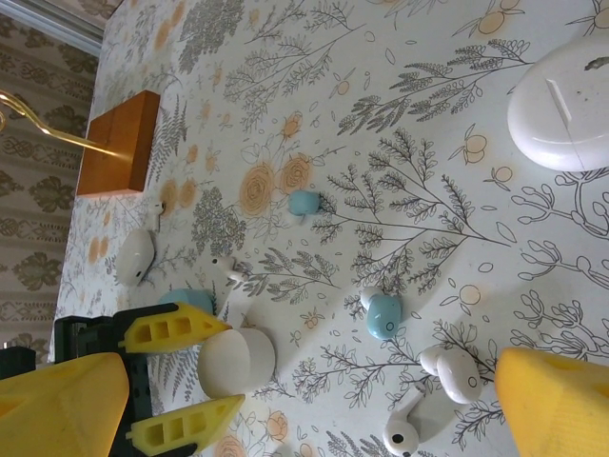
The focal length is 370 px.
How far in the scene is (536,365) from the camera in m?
0.080

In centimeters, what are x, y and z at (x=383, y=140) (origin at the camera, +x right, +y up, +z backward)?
(4.3, 4.9, -21.0)

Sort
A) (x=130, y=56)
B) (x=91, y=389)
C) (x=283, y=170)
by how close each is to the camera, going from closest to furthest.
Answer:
(x=91, y=389)
(x=283, y=170)
(x=130, y=56)

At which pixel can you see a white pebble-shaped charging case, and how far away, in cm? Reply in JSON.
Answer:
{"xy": [236, 362], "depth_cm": 22.9}

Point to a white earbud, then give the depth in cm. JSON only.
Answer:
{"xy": [457, 373], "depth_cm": 14.9}

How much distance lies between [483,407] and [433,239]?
7.5 centimetres

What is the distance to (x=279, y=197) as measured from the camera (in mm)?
264

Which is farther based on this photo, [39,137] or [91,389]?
[39,137]

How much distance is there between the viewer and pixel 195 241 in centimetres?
33.2

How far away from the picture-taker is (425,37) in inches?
7.92

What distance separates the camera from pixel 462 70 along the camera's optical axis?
0.183 meters

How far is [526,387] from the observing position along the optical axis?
0.082 m

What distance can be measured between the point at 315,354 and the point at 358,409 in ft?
0.129

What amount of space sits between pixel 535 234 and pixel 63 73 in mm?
847

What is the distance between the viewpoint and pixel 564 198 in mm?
145

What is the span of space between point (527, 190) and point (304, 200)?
119 mm

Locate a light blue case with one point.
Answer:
[181, 296]

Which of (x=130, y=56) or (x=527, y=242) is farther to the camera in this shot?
(x=130, y=56)

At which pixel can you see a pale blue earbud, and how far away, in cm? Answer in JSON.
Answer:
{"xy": [384, 316], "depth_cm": 17.7}

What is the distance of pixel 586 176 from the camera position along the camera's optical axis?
0.463 feet

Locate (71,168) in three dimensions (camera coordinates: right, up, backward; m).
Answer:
(-0.453, 0.114, -0.707)
